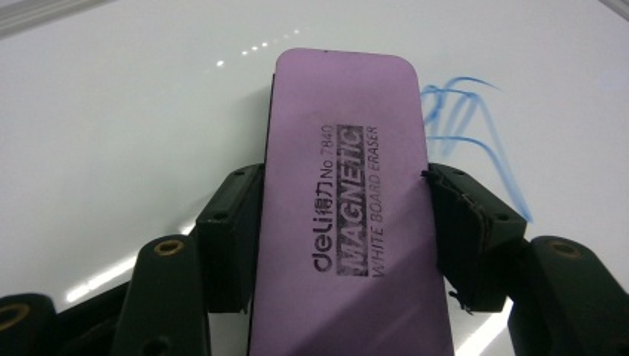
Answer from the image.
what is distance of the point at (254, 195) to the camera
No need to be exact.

approx. 8 centimeters

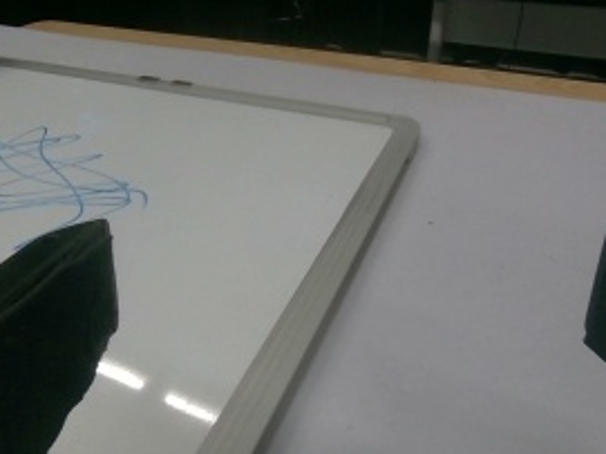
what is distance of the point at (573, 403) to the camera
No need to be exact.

approx. 18 centimeters

